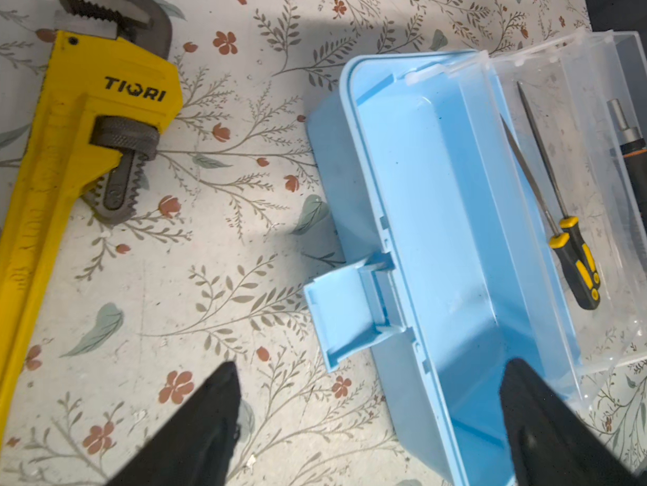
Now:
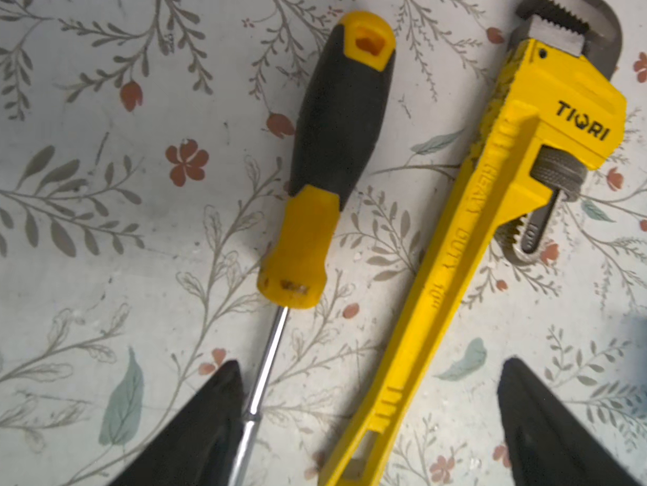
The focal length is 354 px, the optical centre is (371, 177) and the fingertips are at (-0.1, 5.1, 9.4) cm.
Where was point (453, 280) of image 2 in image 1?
[35, 258]
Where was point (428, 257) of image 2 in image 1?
[2, 246]
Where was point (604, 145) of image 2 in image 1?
[164, 104]
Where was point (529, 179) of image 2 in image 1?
[93, 148]
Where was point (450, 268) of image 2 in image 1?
[29, 248]
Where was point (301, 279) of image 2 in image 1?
out of view
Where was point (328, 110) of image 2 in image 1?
out of view
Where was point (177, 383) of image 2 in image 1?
out of view
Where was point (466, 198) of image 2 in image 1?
[32, 181]
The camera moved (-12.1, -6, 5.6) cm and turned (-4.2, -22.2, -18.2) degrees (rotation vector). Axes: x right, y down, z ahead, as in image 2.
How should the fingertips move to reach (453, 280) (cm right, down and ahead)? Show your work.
Match in image 1: (35, 258)
Lens distortion: small
Without the rotation = (35, 258) rotated by (4.2, 22.2, 18.2) degrees = (230, 151)
Parallax in x = 230 - 453 = -223 px
Pixels from centre = 230 - 371 = -141 px
Depth = (focal length * move right - pixels from centre * move ahead) / parallax = (354 * (-12.1) - (-141) * 5.6) / (-223) = (-4283.4 - (-789.6)) / (-223) = -3493.8 / (-223) = 15.7 cm
Right of the camera ~ 3.6 cm
Down from the camera ~ 4.2 cm
Offset = (right, down, depth) - fingertips = (3.6, 4.2, 15.7) - (-0.1, 5.1, 9.4) = (3.7, -0.9, 6.3) cm
Between the fingers? no
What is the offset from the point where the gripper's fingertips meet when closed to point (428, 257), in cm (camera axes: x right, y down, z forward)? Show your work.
Match in image 1: (2, 246)
Lens distortion: small
Without the rotation = (2, 246) rotated by (4.2, 22.2, 18.2) degrees = (214, 135)
Parallax in x = 214 - 428 = -214 px
Pixels from centre = 214 - 371 = -157 px
Depth = (focal length * move right - pixels from centre * move ahead) / parallax = (354 * (-12.1) - (-157) * 5.6) / (-214) = (-4283.4 - (-879.2)) / (-214) = -3404.2 / (-214) = 15.9 cm
Right of the camera ~ 2.6 cm
Down from the camera ~ 3.4 cm
Offset = (right, down, depth) - fingertips = (2.6, 3.4, 15.9) - (-0.1, 5.1, 9.4) = (2.7, -1.7, 6.5) cm
Between the fingers? no
